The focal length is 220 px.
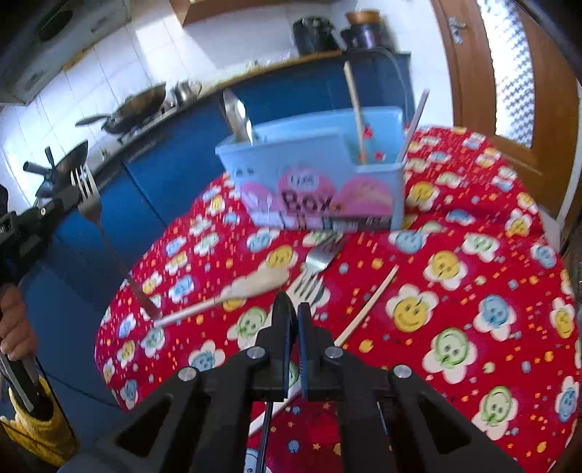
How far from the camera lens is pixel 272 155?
0.190m

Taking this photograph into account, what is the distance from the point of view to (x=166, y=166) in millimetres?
623

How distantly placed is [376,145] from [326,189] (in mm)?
76

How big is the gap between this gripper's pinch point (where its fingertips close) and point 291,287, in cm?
6.3

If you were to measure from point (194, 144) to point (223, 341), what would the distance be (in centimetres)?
69.0

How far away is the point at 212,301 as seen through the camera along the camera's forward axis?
217 mm

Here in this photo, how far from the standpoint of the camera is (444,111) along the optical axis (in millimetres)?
953

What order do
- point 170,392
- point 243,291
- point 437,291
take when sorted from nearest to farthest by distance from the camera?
1. point 170,392
2. point 437,291
3. point 243,291

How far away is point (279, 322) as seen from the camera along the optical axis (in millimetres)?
100

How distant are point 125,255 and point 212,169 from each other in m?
0.460

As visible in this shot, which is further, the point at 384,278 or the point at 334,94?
the point at 334,94

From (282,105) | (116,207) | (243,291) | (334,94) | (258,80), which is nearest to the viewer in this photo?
(243,291)

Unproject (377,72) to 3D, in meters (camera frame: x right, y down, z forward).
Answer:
(0.455, -0.961, 0.834)

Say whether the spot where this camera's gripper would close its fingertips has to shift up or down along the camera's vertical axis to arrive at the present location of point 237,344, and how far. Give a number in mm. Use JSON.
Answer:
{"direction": "down", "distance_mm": 41}

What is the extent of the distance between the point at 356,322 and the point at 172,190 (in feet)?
2.453

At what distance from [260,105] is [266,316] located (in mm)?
778

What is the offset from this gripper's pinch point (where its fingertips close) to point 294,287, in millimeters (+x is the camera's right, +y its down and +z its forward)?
(2, -6, 62)

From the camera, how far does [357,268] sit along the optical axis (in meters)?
0.188

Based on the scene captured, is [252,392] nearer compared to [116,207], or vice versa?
[252,392]

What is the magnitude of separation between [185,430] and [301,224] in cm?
22.3

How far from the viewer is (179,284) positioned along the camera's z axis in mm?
253

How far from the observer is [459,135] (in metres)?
0.300

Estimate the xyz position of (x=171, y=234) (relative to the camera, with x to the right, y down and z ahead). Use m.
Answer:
(-0.209, -0.032, 0.349)

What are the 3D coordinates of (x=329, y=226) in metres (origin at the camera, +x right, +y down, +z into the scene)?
(0.040, -0.028, 0.233)

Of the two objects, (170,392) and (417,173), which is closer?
(170,392)

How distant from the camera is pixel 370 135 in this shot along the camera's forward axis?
0.194 meters

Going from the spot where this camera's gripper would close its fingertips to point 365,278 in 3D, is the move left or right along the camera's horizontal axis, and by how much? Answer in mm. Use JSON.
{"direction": "right", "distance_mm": 61}
